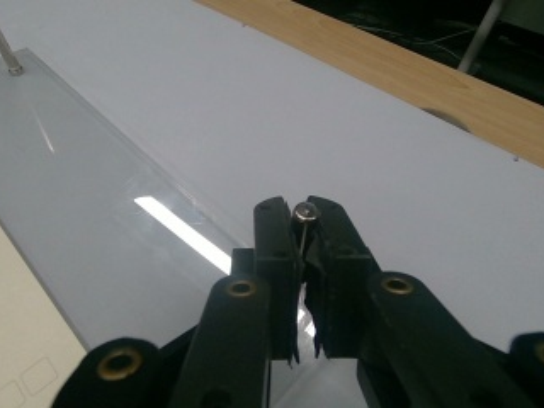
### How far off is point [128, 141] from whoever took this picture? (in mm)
191 mm

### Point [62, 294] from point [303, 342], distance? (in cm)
9.2 cm

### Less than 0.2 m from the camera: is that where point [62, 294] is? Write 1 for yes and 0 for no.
1

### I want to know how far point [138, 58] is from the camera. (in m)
0.238 m

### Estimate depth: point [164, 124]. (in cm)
20.1 cm

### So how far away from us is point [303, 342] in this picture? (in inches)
4.8 in

